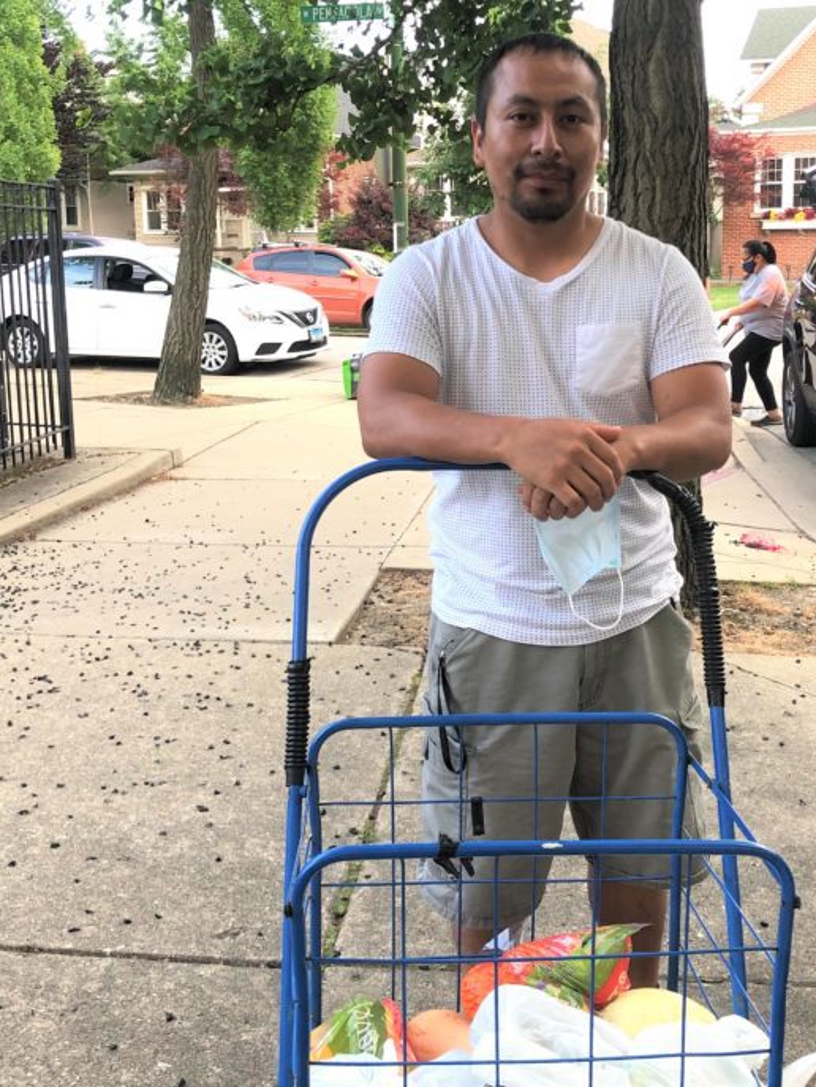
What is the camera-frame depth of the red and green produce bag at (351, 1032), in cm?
160.4
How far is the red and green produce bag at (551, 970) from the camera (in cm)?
172.9
